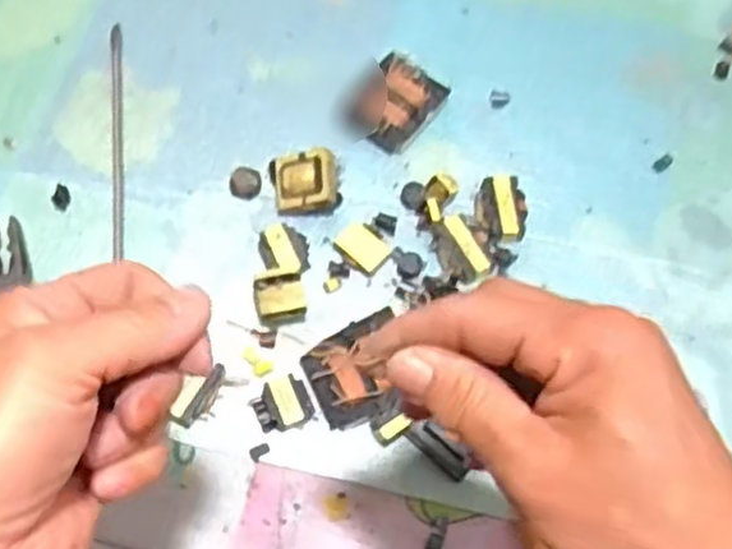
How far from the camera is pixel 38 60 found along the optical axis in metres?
0.571

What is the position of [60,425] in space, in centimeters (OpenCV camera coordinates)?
(-8.2, 4.1, 22.4)

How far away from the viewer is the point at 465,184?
1.810ft

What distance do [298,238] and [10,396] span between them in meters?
0.314

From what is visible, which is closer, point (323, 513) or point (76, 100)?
point (323, 513)

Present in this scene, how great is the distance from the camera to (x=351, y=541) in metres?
0.462

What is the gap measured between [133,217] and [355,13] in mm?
215

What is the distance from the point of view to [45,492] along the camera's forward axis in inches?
8.82

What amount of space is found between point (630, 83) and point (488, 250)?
16.8 centimetres

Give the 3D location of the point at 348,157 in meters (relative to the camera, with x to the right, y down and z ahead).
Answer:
(-0.012, -0.076, 0.553)

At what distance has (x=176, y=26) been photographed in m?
0.591

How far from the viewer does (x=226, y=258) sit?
20.52 inches

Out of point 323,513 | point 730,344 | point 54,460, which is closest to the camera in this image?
point 54,460

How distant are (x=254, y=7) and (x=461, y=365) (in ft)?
1.352

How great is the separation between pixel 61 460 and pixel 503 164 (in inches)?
15.54

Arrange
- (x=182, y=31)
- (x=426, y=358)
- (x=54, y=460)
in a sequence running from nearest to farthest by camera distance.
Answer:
1. (x=54, y=460)
2. (x=426, y=358)
3. (x=182, y=31)

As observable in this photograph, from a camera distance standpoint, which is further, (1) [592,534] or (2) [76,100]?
(2) [76,100]

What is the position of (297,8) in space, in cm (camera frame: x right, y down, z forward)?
(-4.9, -18.9, 59.9)

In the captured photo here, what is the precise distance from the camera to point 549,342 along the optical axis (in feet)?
0.823

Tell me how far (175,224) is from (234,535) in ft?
0.637

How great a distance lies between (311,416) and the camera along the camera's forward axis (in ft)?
1.582

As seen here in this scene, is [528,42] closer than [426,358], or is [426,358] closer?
[426,358]

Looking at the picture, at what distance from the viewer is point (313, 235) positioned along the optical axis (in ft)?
1.734
